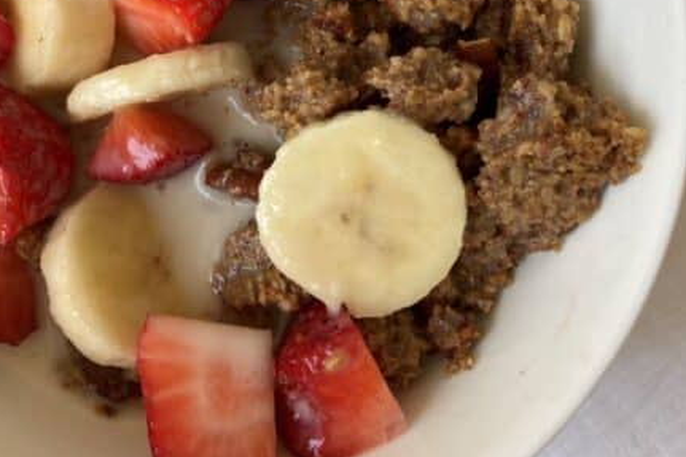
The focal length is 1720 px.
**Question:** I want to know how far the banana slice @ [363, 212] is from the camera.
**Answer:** 25.0 cm

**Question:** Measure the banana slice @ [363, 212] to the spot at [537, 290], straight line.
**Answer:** 2.7 cm

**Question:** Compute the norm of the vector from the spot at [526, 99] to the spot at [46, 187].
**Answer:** 7.4 cm

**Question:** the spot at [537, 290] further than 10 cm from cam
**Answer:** yep

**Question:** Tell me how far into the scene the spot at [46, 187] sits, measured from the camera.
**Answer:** 26.1 cm

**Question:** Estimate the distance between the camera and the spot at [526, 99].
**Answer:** 24.1 cm

